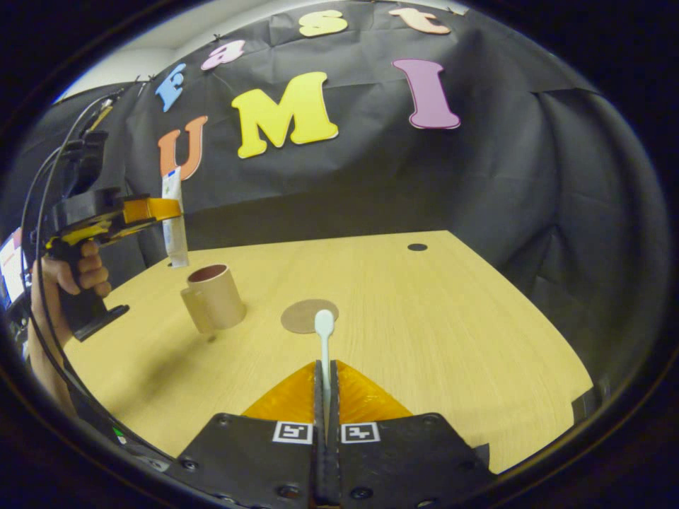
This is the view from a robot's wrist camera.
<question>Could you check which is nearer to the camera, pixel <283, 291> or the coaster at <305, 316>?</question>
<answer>The coaster at <305, 316></answer>
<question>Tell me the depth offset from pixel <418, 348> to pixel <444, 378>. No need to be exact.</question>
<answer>Approximately -0.05 metres</answer>
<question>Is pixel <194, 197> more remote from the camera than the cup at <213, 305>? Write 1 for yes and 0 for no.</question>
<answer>1</answer>
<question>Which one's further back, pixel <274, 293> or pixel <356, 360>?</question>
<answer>Pixel <274, 293></answer>
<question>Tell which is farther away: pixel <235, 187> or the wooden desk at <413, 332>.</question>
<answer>Pixel <235, 187></answer>
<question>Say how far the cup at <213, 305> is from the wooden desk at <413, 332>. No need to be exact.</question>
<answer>Approximately 0.30 metres</answer>
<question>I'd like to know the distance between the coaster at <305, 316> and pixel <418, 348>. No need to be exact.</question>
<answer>Approximately 0.19 metres</answer>
